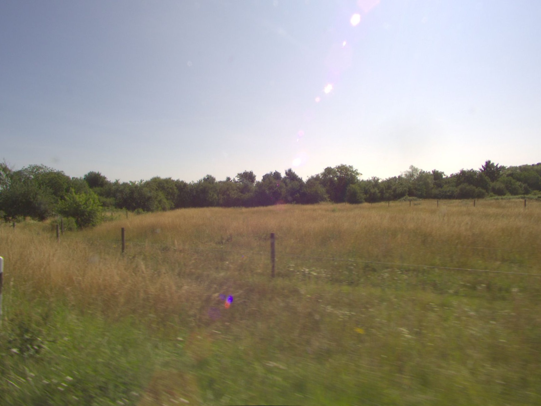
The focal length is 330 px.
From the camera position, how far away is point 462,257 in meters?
11.2

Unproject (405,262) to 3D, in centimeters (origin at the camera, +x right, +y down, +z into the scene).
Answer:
(439, 186, 1092)

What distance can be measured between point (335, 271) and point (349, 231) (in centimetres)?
672

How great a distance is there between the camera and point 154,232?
24.2 meters

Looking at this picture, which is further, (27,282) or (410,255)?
(410,255)

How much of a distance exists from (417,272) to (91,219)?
92.5 feet

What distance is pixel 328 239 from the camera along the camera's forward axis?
648 inches

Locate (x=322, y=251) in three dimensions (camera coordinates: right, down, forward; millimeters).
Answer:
(2092, 1907, 13455)

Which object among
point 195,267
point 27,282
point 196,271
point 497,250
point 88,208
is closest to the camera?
point 27,282

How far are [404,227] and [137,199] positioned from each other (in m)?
51.5

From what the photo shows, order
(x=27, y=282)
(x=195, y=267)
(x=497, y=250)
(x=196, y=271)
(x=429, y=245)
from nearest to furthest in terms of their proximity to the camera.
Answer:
(x=27, y=282) → (x=196, y=271) → (x=195, y=267) → (x=497, y=250) → (x=429, y=245)

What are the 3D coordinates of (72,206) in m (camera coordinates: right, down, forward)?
(-17.34, 0.28, 28.60)

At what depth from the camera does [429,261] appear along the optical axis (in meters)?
11.4

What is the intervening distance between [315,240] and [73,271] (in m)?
12.2

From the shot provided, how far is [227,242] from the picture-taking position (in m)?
17.4

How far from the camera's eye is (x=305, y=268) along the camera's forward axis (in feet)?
31.2

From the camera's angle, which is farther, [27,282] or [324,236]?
[324,236]

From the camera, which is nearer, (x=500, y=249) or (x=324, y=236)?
(x=500, y=249)

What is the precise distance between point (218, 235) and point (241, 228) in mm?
2557

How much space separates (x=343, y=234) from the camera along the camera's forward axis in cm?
1676

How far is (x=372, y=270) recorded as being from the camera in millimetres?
10237

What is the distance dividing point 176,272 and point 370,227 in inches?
426

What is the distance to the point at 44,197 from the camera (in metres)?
41.7
